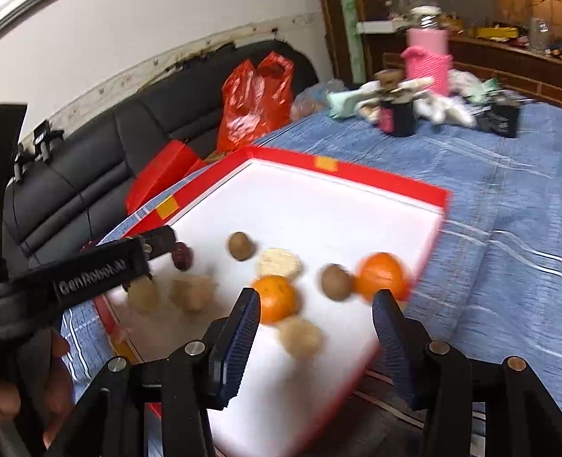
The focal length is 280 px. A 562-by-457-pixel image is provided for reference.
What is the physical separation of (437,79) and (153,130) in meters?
1.010

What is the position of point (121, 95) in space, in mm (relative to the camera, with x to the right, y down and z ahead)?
(-769, -604, 1029)

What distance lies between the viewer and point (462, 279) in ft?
0.556

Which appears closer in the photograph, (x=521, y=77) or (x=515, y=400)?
(x=515, y=400)

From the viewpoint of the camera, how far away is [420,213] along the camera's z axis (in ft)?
0.740

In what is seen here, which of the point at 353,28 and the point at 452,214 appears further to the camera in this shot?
the point at 353,28

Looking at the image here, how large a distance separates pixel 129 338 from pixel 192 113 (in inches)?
42.71

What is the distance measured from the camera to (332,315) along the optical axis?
177mm

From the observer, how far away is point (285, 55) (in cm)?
120.4

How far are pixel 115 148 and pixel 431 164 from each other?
1.073 metres

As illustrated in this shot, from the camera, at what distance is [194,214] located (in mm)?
309

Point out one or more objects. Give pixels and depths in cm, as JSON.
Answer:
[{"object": "pink box", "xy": [426, 58], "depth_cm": 34.1}, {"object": "cloth", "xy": [509, 229], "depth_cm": 18.1}, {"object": "dark red date", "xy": [182, 257], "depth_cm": 23.7}]

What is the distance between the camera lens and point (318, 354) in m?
0.159

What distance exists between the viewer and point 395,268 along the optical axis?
0.156 meters

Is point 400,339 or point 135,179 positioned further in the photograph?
point 135,179

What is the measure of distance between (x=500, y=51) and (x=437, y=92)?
75.9cm

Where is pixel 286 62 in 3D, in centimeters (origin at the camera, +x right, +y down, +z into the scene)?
(0.5, -49.9, 72.9)

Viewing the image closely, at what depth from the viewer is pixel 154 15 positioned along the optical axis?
0.935 m
